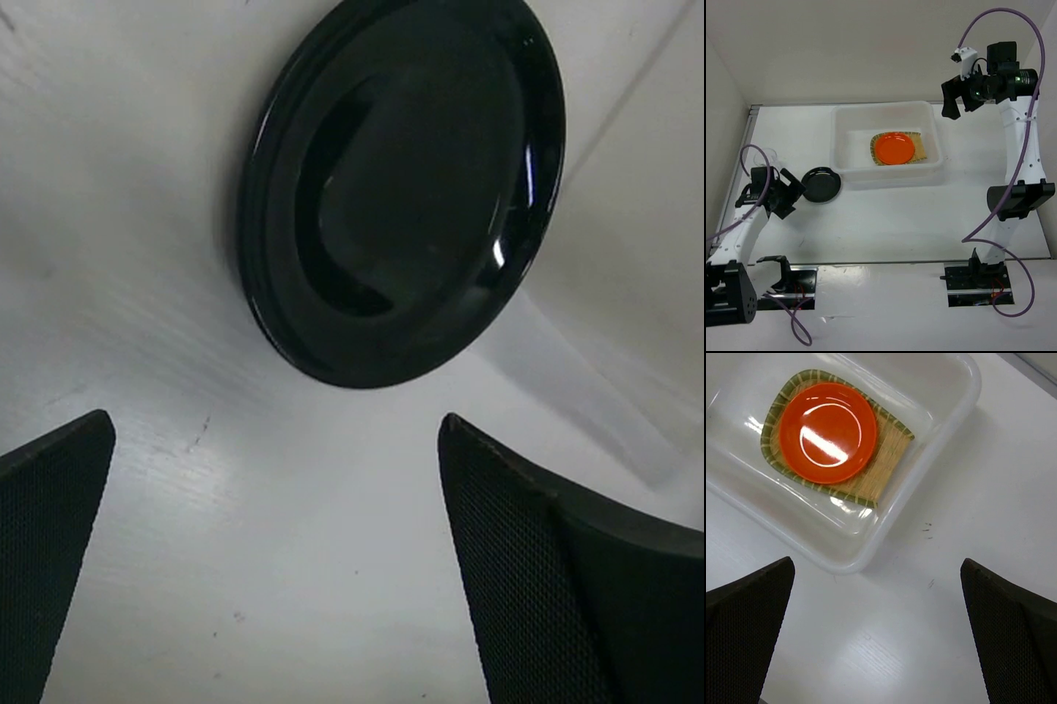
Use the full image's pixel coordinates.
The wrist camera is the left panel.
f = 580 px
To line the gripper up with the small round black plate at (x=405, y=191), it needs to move 4.5 centimeters to the right.
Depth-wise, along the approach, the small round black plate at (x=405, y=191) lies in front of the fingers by 9.7 centimeters.
